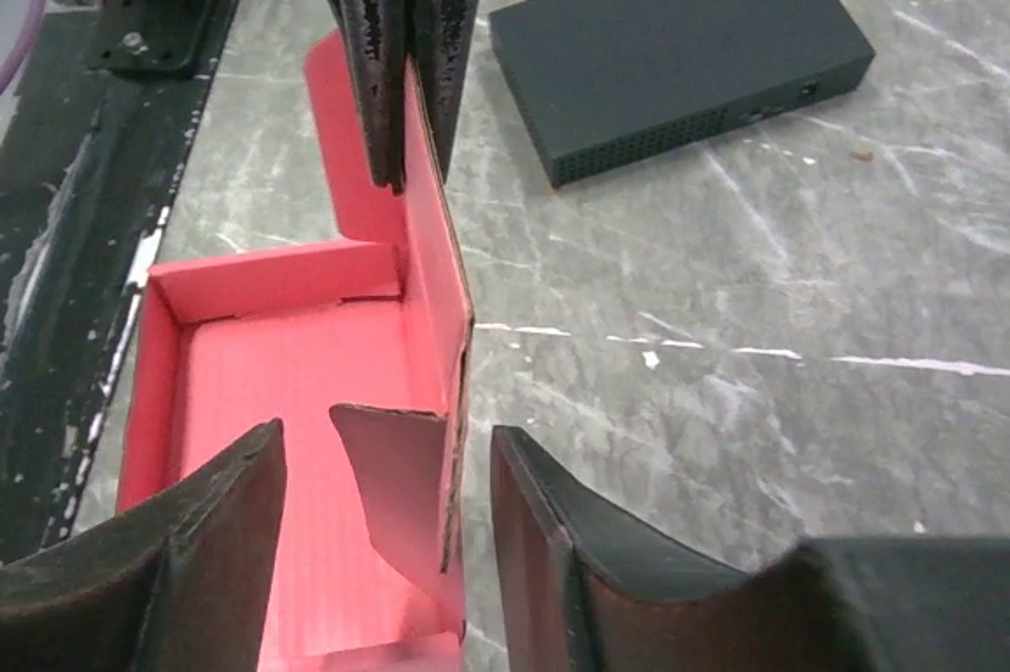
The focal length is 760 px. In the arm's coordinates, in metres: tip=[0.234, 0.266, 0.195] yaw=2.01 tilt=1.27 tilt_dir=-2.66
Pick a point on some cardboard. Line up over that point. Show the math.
Cardboard: at (303, 335)
Spot straight below the gripper: (475, 563)
Gap right in the image: about -0.042 m
Gap up in the image: about 0.057 m
Image right, in the arm's axes = (cos(yaw), sin(yaw)) = (cos(2.01), sin(2.01)) = (-0.425, 0.905)
Image up, in the arm's axes = (-sin(yaw), cos(yaw)) = (-0.905, -0.425)
Move = gap right * image right + gap up * image up = -0.042 * (-0.425, 0.905) + 0.057 * (-0.905, -0.425) = (-0.034, -0.062) m
Goal = tip + move = (0.234, 0.266) + (-0.034, -0.062) = (0.200, 0.204) m
Length of the move = sqrt((-0.034)^2 + (-0.062)^2) = 0.071 m
Lined up before the move (within 0.02 m)? 0.071 >= 0.02, so no
